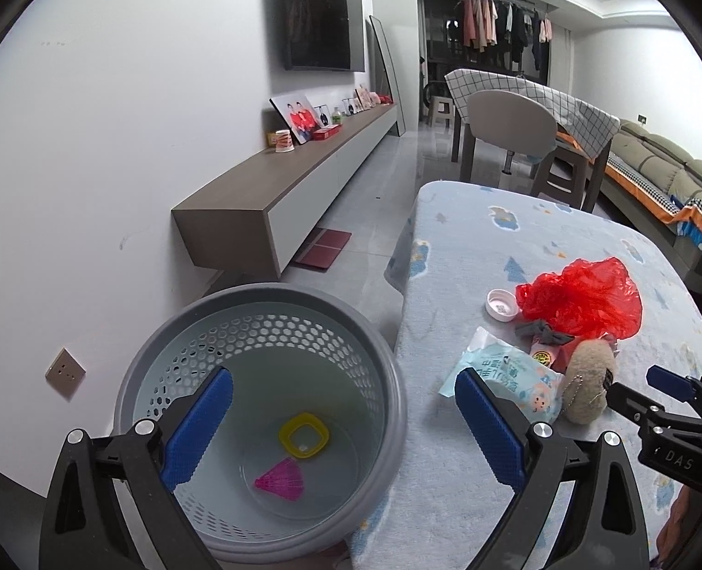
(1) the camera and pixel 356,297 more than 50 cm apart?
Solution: yes
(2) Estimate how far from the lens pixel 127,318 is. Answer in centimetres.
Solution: 54.8 cm
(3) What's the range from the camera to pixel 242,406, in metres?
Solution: 0.361 m
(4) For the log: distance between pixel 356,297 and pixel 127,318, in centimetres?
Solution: 69.8 cm
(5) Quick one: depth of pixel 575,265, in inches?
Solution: 8.0 in
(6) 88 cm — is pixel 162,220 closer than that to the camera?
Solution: yes
